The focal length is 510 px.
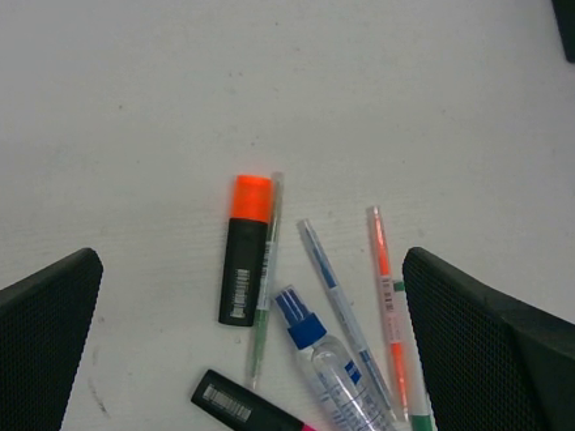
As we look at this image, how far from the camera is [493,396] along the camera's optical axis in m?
0.09

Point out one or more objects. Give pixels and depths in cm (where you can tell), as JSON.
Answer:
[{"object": "clear blue-capped bottle", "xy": [341, 392]}, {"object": "orange highlighter", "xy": [246, 251], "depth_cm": 34.6}, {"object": "blue pen", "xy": [341, 318], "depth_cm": 36.2}, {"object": "orange pen", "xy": [386, 301], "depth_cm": 36.7}, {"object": "pink highlighter", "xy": [268, 426], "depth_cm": 32.4}, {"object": "green pen", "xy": [263, 298], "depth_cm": 35.1}]

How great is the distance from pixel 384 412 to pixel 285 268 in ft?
0.39

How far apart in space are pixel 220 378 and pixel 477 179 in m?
0.25

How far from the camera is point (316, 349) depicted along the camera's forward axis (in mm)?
334

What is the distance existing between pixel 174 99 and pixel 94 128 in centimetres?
6.1

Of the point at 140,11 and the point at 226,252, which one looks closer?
the point at 226,252

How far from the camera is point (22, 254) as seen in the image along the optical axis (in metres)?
0.33

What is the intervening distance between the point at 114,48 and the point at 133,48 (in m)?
0.01

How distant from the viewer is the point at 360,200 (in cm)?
38.5

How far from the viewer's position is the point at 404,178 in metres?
0.40

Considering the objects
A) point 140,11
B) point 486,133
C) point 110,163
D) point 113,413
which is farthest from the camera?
point 486,133

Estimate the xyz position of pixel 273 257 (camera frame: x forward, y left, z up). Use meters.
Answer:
(0.362, 0.010, -0.030)

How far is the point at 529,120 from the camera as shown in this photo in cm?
42.8

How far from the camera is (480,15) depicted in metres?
0.44

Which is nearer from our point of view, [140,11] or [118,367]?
[118,367]

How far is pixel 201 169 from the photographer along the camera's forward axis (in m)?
0.37

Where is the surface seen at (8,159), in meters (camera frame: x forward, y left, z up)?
(0.345, 0.194, 0.039)
